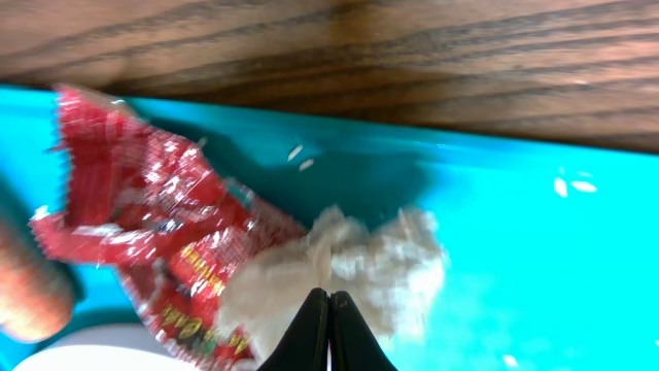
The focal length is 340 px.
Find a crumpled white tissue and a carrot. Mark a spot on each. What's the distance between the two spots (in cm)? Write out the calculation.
Crumpled white tissue: at (360, 269), depth ≈ 10.8 cm
Carrot: at (31, 289), depth ≈ 14.5 cm
Difference in the image plane ≈ 14.2 cm
Depth difference = 14.5 - 10.8 = 3.7 cm
Straight-line distance = √(difference in the image plane² + depth difference²) = √(14.2² + 3.7²) = 14.7 cm
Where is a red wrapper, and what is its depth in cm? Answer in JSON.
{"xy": [155, 227], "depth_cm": 11.8}
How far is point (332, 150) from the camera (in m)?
0.120
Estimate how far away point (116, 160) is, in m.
0.114
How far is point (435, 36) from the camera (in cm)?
10.2
